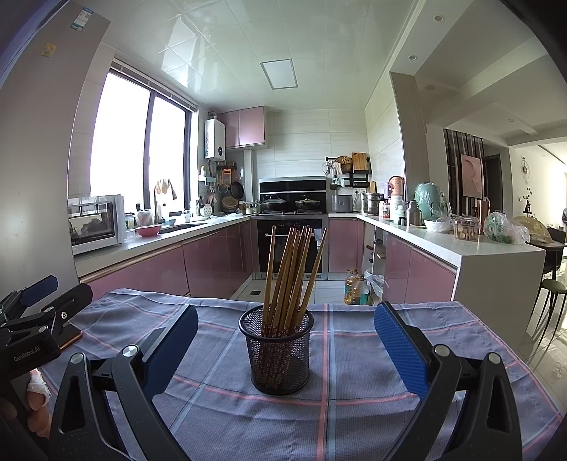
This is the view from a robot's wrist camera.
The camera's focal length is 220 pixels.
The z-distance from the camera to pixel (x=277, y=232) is 2.51 m.
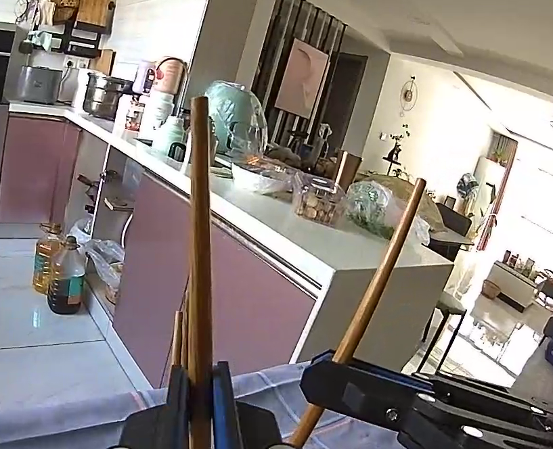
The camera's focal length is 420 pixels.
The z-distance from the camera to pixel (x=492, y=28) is 2.79 m.
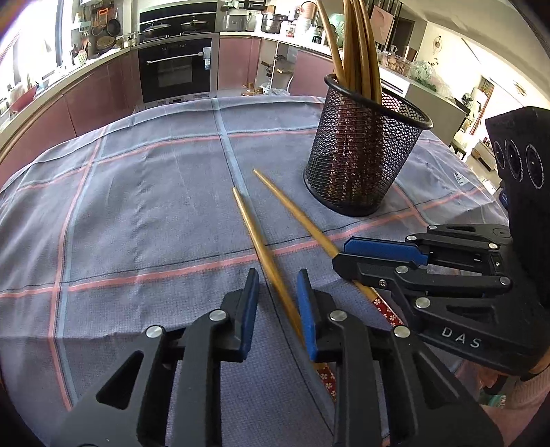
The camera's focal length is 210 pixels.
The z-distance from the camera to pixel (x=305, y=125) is 0.25 m.
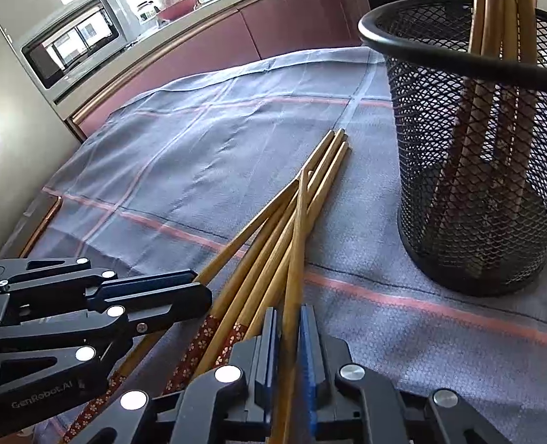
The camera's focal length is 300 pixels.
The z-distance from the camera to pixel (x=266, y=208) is 0.17 m.
